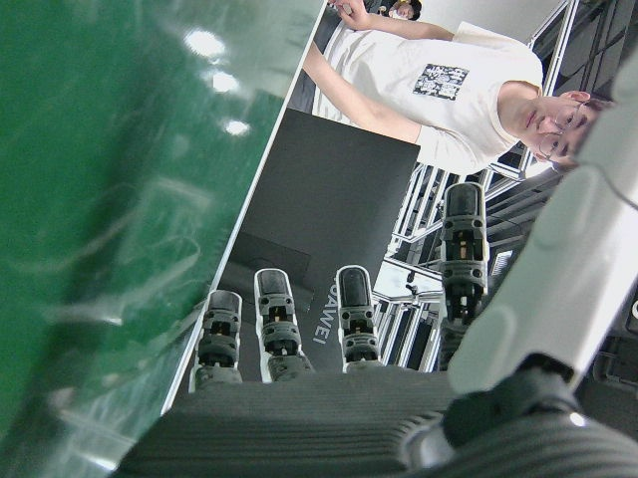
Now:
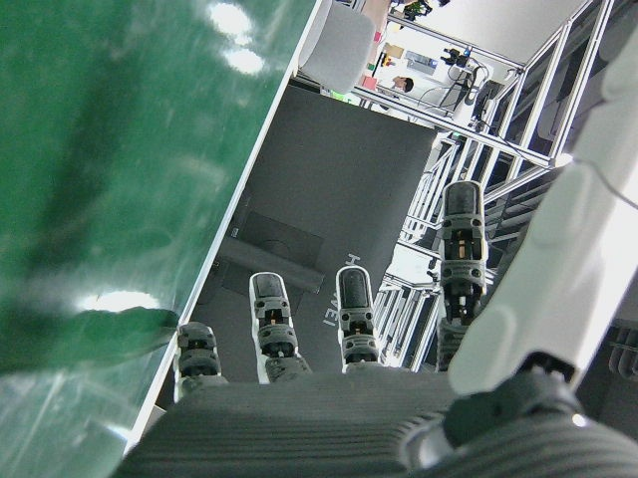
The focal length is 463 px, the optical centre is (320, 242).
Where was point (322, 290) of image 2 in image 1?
[312, 307]
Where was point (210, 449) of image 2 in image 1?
on the gripper
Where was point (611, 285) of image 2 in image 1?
on the gripper
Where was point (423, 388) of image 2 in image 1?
on the gripper
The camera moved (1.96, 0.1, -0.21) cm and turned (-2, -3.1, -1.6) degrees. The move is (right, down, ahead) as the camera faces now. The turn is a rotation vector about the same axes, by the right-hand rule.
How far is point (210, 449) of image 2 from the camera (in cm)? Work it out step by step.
In image 1: it moves with the camera, so can't triangulate
Depth by eye ≈ 7.5 cm
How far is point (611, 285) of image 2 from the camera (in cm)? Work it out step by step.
In image 1: it moves with the camera, so can't triangulate
Depth by eye ≈ 6.8 cm
